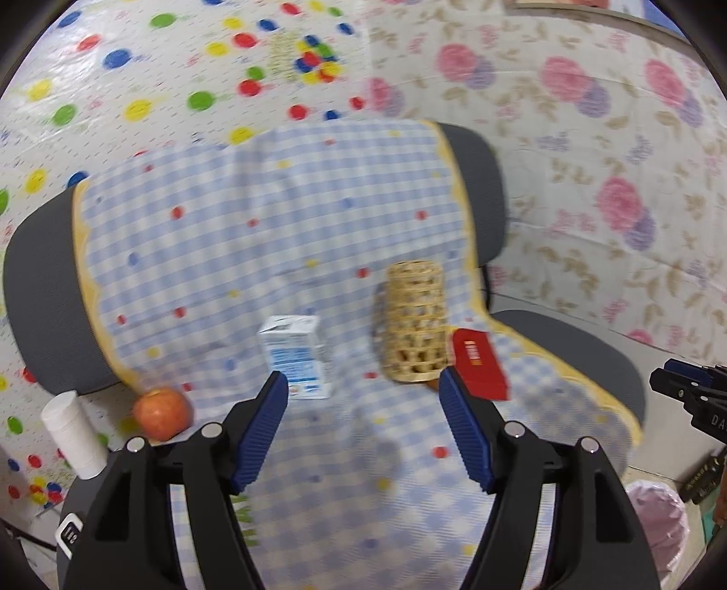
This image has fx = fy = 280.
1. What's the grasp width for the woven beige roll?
~0.077 m.
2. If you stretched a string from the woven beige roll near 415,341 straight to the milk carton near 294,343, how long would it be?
~0.141 m.
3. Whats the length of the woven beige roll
~0.146 m.
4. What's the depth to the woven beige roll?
~0.325 m.
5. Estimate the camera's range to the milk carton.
~0.316 m.
